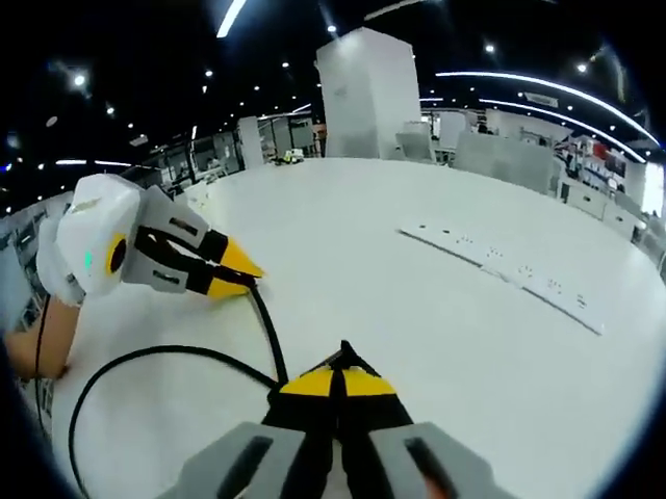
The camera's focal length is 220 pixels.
Operator: What distance is there between the surface at (391, 109) and the surface at (451, 283)?
A. 5.83 m
B. 2.98 m
Robot: B. 2.98 m
Operator: What's the camera depth reading for the surface at (163, 277)?
A. 0.15 m
B. 0.07 m
C. 0.03 m
D. 0.33 m
Robot: A. 0.15 m
Operator: Tell me which of the surface at (511, 182) and the surface at (391, 109) is more distant from the lens.
A. the surface at (511, 182)
B. the surface at (391, 109)
Robot: B. the surface at (391, 109)
Operator: in the picture how much farther away the surface at (190, 239) is than the surface at (446, 361)
A. 0.05 m
B. 0.07 m
C. 0.03 m
D. 0.12 m
Robot: C. 0.03 m
Operator: What's the camera-distance offset of the surface at (451, 283) beyond the surface at (452, 404)?
A. 0.43 m
B. 0.20 m
C. 0.04 m
D. 0.09 m
Robot: D. 0.09 m
